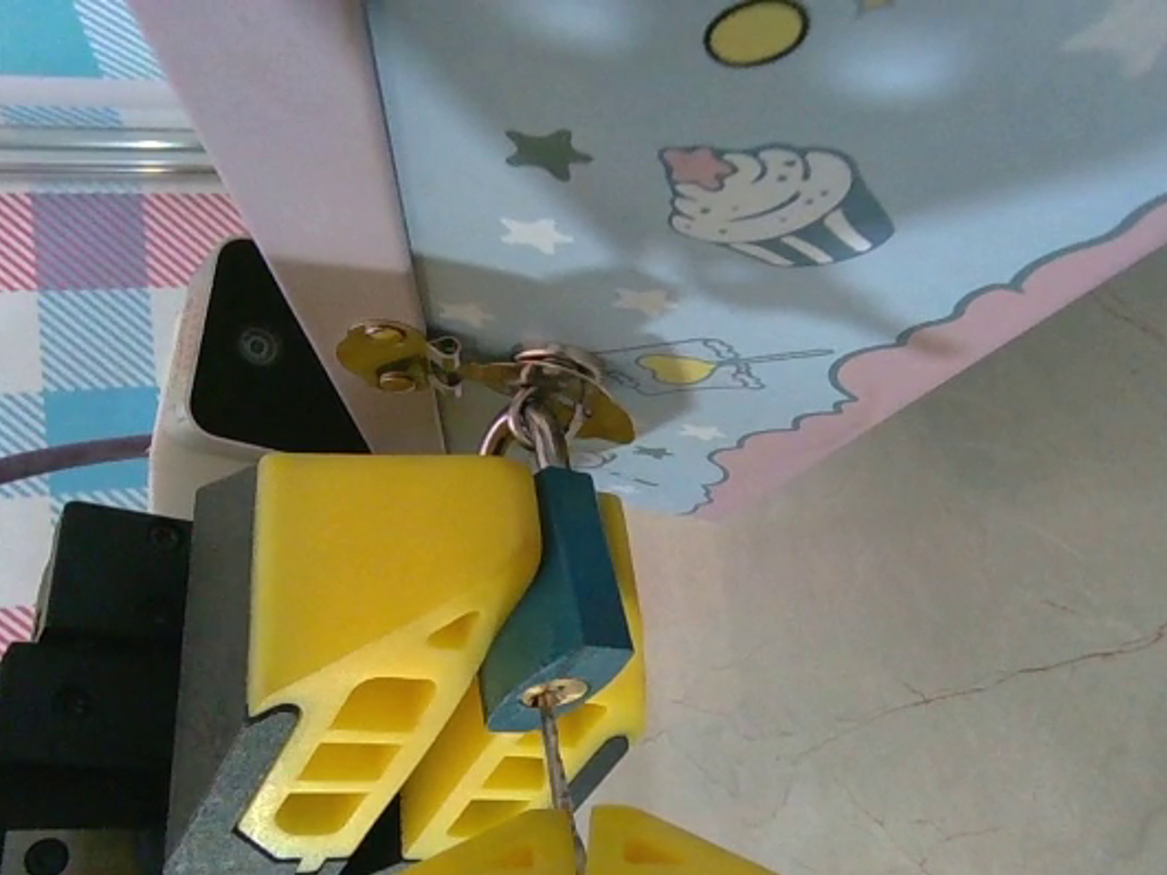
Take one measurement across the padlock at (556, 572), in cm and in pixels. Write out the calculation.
Physical size ≈ 3.5 cm
Opposite edges: (556, 423), (556, 713)
Size in pixels = 713 - 423 = 290 px
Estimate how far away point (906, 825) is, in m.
0.20
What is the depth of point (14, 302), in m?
0.71
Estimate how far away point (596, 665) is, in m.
0.09
